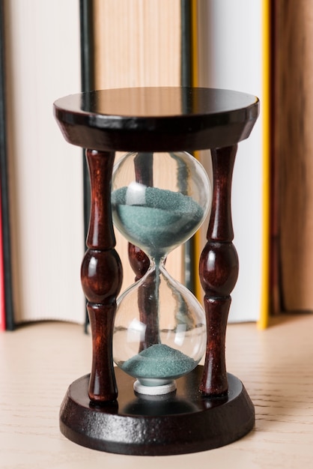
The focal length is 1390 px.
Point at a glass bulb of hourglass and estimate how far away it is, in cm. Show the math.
Location: (156, 296)
Opposite edges: (156, 392), (161, 154)
Size in the image = sqrt((161 - 156)^2 + (392 - 154)^2) = 238 px
Actual size ≈ 8.5 cm
Depth = focal length * actual size / size in the image = 1390 * 8.5 / 238 = 49.6 cm
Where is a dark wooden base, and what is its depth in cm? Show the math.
Location: (157, 418)
Opposite edges: (60, 419), (253, 415)
Size in the image = sqrt((253 - 60)^2 + (419 - 415)^2) = 193 px
Actual size ≈ 6.8 cm
Depth = focal length * actual size / size in the image = 1390 * 6.8 / 193 = 49.0 cm
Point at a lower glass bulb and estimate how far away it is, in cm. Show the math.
Location: (158, 331)
Opposite edges: (155, 392), (161, 265)
Size in the image = sqrt((161 - 155)^2 + (392 - 265)^2) = 127 px
Actual size ≈ 4.5 cm
Depth = focal length * actual size / size in the image = 1390 * 4.5 / 127 = 49.3 cm
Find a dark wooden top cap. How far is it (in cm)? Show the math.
Location: (156, 118)
Opposite edges: (57, 120), (256, 117)
Size in the image = sqrt((256 - 57)^2 + (120 - 117)^2) = 199 px
Actual size ≈ 6.6 cm
Depth = focal length * actual size / size in the image = 1390 * 6.6 / 199 = 46.1 cm
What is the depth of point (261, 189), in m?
0.610
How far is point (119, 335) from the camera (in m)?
0.498
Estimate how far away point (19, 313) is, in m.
0.632
